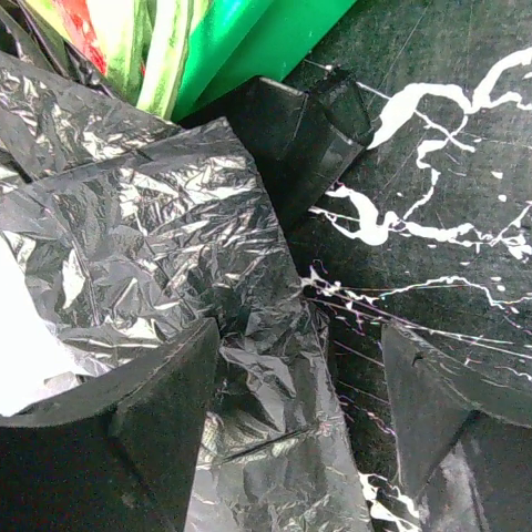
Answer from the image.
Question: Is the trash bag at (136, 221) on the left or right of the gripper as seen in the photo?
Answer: left

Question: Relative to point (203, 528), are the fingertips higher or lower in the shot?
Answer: higher

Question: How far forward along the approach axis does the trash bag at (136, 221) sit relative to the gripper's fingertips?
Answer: 2.3 centimetres

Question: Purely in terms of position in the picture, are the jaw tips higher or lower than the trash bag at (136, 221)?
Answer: lower

